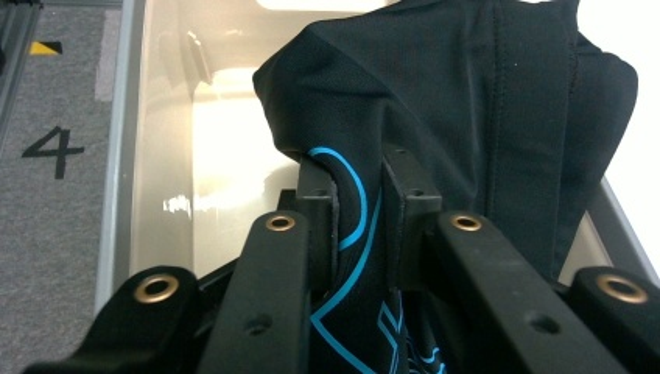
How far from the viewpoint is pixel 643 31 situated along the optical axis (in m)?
0.36

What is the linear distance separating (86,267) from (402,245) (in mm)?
814

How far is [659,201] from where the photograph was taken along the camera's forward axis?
0.27 m

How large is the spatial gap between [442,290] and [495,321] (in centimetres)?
2.3

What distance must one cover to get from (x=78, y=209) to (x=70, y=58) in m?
0.44

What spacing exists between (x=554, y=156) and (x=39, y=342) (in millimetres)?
856

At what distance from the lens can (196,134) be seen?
22.4 cm

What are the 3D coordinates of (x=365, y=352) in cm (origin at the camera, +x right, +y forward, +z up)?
(0.9, 8.6, -4.2)

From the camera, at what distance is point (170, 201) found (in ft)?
0.53

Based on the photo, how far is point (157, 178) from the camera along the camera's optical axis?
148 mm

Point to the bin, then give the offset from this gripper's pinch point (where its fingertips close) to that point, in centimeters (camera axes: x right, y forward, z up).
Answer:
(226,147), offset (-7.3, 11.6, 2.2)

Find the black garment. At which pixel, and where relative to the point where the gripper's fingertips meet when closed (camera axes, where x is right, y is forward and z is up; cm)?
[467,117], offset (4.8, 2.2, 2.2)

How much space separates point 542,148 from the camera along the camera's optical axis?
138 mm

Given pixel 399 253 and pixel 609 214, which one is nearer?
pixel 399 253

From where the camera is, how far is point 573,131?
0.15 metres

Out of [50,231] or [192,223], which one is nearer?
[192,223]

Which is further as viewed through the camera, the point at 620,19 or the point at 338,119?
the point at 620,19

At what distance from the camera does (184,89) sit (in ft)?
0.71

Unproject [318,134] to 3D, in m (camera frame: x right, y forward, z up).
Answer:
(-0.003, 0.098, 0.015)
